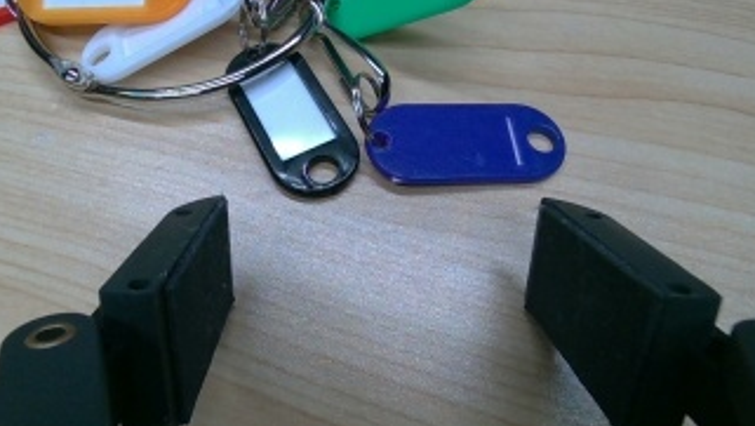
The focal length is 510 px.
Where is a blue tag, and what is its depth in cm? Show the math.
Location: (436, 144)
Edge pixels: (368, 144), (563, 144)
Size in the image = 563 - 368 = 195 px
Actual size ≈ 4.7 cm
Depth = focal length · actual size / size in the image = 510 · 4.7 / 195 = 12.3 cm
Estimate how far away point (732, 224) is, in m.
0.117
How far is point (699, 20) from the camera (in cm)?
14.6
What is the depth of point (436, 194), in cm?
12.0
